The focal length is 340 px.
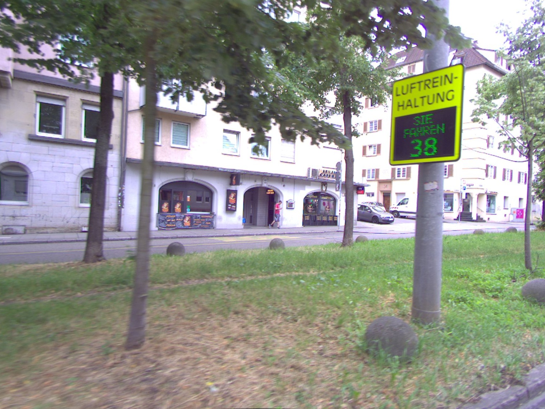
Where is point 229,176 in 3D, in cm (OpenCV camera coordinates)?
(-254, -161, 1968)

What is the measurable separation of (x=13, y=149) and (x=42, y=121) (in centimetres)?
512

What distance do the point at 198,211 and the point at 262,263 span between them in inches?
492

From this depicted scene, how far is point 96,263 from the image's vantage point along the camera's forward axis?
607 cm

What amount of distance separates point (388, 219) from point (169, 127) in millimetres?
19696

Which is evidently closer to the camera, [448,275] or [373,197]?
[448,275]

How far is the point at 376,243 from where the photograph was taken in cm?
1047

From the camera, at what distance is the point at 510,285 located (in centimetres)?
574

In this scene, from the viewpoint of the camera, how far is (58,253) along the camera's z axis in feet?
30.8

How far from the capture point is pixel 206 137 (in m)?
18.9

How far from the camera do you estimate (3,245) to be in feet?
35.2

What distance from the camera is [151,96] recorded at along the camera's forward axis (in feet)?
9.44

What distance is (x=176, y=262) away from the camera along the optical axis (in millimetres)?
6618

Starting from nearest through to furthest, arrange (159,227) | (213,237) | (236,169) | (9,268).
1. (9,268)
2. (213,237)
3. (159,227)
4. (236,169)

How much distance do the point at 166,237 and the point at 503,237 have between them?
1266 centimetres

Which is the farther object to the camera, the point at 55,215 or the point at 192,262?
the point at 55,215

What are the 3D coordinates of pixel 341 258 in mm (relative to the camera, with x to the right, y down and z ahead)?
(1602, 1194, 7826)

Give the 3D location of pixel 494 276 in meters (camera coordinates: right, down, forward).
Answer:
(3.86, 1.21, 5.98)

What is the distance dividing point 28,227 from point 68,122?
490 centimetres

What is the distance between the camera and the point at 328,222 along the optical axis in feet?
79.3

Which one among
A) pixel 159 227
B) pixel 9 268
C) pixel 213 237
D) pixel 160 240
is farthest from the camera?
pixel 159 227

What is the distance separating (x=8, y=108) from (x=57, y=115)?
16.4 ft

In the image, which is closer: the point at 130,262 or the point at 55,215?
the point at 130,262
